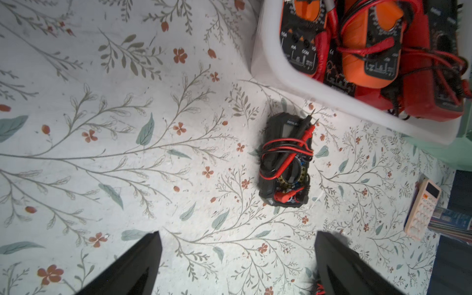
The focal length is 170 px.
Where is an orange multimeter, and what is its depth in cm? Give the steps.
Position in the image: (372, 28)
Endpoints: (340, 37), (400, 47)
Size in pixels = sqrt((400 - 340)**2 + (47 - 37)**2) = 61 px
True size ~ 7.6 cm
Depth = focal length * true size / size in pixels = 170 * 7.6 / 61 = 21.2 cm
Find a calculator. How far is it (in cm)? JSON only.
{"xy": [423, 207], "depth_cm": 41.2}
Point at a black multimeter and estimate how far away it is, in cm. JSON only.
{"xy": [284, 123], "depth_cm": 22.3}
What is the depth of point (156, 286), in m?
0.202
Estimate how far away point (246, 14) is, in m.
0.221
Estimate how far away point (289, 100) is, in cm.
25.8
